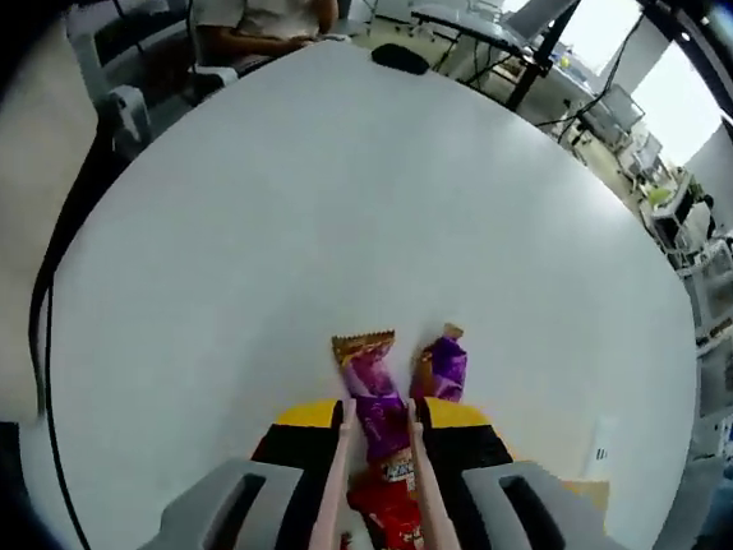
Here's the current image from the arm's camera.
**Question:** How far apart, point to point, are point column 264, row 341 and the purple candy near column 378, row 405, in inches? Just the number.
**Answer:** 3

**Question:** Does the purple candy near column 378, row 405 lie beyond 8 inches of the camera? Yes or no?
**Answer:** no

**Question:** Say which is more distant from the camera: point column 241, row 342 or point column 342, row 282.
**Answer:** point column 342, row 282

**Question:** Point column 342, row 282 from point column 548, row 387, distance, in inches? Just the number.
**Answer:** 8

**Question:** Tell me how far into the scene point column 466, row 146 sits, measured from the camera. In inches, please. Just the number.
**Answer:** 11

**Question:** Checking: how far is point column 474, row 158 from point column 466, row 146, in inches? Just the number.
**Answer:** 1

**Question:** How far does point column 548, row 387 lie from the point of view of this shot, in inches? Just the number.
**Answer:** 7

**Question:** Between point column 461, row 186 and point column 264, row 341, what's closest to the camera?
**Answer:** point column 264, row 341

